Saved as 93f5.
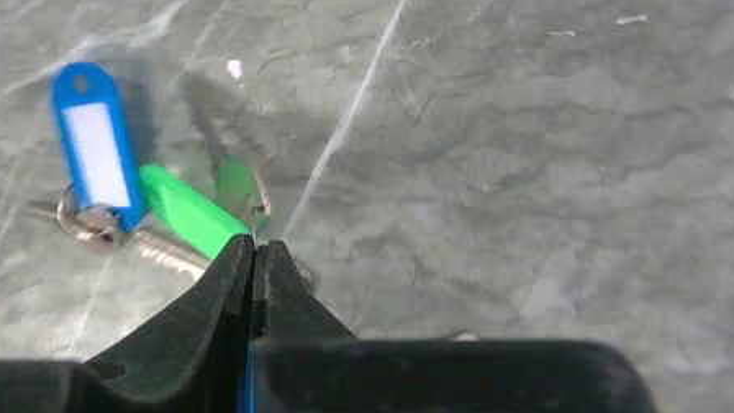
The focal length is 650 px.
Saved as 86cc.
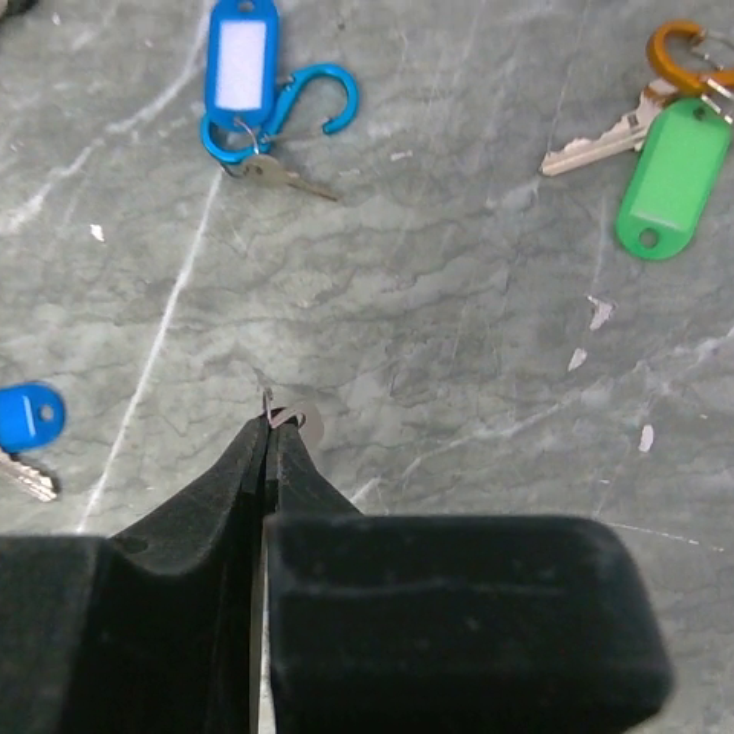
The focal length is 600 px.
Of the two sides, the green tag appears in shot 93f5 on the left.
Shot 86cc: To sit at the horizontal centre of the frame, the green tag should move left.
